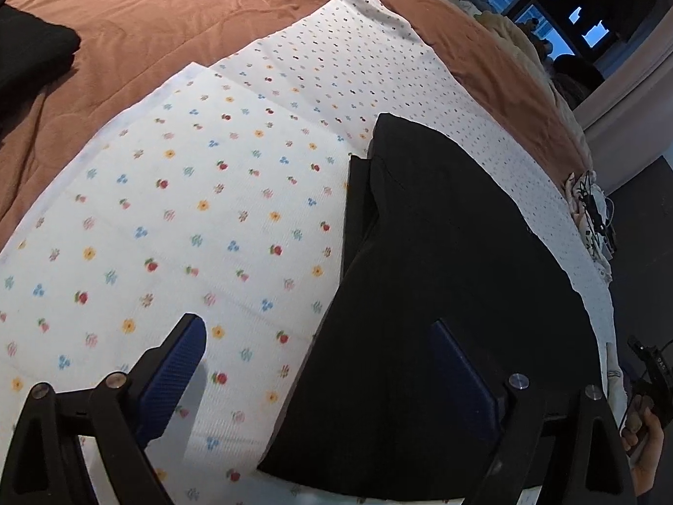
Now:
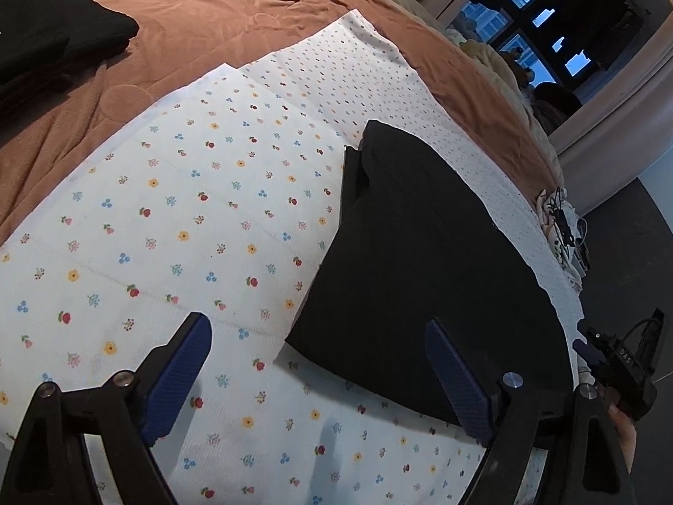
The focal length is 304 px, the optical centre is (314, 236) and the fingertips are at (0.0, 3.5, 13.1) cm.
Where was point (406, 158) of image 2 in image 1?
[424, 156]
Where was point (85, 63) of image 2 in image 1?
[18, 98]
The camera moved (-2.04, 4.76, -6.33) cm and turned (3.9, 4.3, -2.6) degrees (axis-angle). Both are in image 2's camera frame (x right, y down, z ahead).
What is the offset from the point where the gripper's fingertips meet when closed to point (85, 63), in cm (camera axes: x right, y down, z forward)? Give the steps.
In image 1: (18, 98)
Lens distortion: too large to triangulate
Depth ≈ 17.0 cm
Right of the camera ≈ -19.5 cm
Down from the camera ≈ -14.6 cm
Offset = (right, down, depth) - fingertips = (-19.5, -14.6, 17.0) - (0.0, 3.5, 13.1) = (-19.5, -18.1, 3.9) cm
Between the fingers? no
